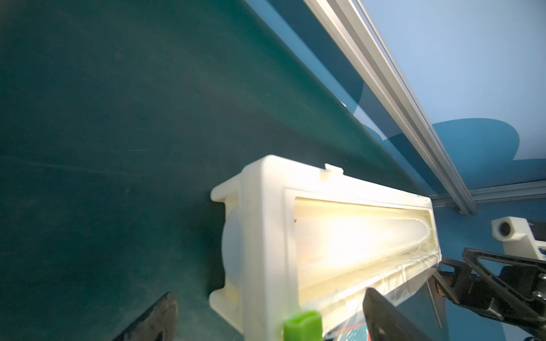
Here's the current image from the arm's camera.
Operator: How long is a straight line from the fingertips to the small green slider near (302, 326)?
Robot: 0.8 in.
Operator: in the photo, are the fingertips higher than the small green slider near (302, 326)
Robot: Yes.
